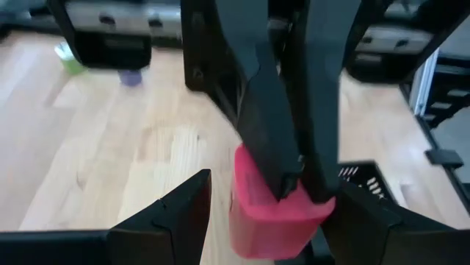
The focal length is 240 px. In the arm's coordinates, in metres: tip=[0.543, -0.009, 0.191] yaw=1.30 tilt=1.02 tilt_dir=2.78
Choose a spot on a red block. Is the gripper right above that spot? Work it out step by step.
Red block: pixel (268, 220)
Where the gripper would land: (259, 176)
Error right in the image ≈ -0.004 m
Error up in the image ≈ -0.028 m
Image right, in the arm's axes = (cos(yaw), sin(yaw)) = (cos(1.30), sin(1.30)) = (0.267, 0.964)
Image up, in the arm's axes = (-sin(yaw), cos(yaw)) = (-0.964, 0.267)
Move = error right · image right + error up · image up = -0.004 · (0.267, 0.964) + (-0.028) · (-0.964, 0.267) = (0.026, -0.011) m
New position = tip + move = (0.543, -0.009) + (0.026, -0.011) = (0.569, -0.020) m
Distance to move = √(0.026² + (-0.011)²) = 0.028 m
Lined up (within 0.02 m)? 0.028 ≥ 0.02, so no
